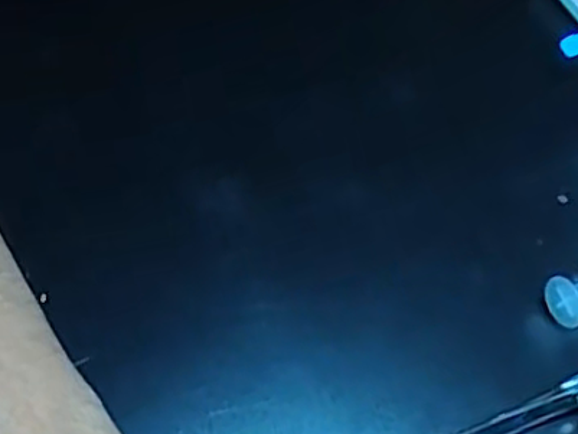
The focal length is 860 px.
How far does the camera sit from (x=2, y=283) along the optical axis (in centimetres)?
21.5

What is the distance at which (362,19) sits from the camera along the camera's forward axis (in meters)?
0.599

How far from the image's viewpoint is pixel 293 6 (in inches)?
21.99

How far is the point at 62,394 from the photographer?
0.660 feet

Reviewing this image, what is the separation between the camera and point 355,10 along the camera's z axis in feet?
1.925

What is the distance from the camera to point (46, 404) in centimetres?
19.6

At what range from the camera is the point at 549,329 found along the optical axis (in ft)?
1.003

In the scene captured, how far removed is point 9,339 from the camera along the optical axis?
204 mm

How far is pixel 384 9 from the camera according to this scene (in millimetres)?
593
